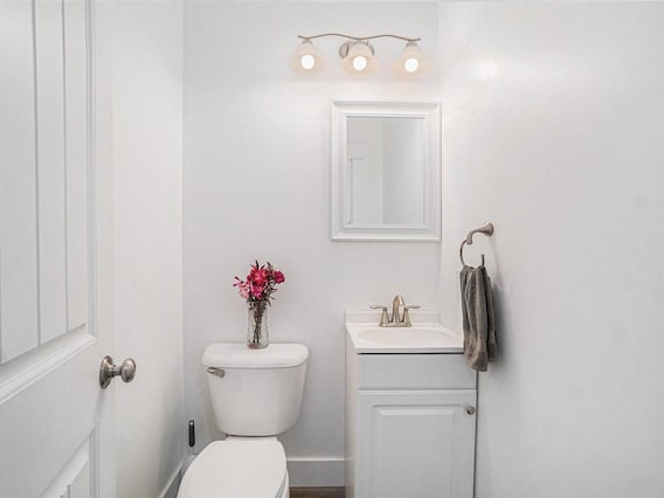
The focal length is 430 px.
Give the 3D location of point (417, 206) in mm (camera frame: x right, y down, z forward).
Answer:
(418, -207, 2083)

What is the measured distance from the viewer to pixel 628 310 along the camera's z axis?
2.83 ft

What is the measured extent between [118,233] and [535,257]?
1.25 meters

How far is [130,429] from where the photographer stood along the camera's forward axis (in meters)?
1.45

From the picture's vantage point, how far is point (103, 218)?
2.64 ft

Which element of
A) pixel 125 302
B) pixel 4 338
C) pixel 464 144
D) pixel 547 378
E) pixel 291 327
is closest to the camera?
pixel 4 338

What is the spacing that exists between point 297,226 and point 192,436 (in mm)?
1124

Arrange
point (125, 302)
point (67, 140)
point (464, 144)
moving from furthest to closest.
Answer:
point (464, 144) > point (125, 302) > point (67, 140)

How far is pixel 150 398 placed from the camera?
5.34ft

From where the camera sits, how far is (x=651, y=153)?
807mm

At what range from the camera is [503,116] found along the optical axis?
1.38 m

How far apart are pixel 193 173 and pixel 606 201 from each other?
5.58 feet

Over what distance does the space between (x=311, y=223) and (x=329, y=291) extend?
1.11ft

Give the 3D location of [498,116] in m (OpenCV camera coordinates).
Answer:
(0.55, -0.44, 1.42)

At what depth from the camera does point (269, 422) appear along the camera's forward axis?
72.4 inches

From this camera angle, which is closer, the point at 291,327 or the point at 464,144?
the point at 464,144

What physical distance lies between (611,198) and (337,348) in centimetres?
144

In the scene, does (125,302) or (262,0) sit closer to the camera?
(125,302)

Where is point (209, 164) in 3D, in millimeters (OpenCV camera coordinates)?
(-581, -403, 2048)

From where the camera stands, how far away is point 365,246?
208cm

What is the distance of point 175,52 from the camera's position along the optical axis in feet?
6.35

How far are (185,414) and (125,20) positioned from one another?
1.68 m
